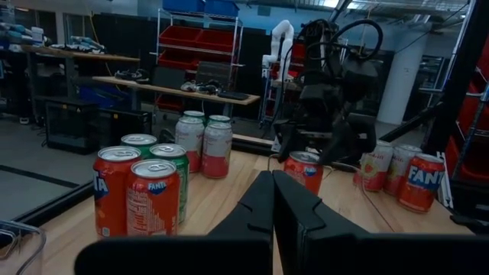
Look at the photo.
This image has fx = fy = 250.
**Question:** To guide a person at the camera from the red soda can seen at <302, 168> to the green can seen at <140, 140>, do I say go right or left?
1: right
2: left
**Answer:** 2

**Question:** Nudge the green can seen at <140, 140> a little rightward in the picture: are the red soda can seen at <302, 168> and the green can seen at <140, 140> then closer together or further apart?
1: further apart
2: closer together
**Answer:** 2

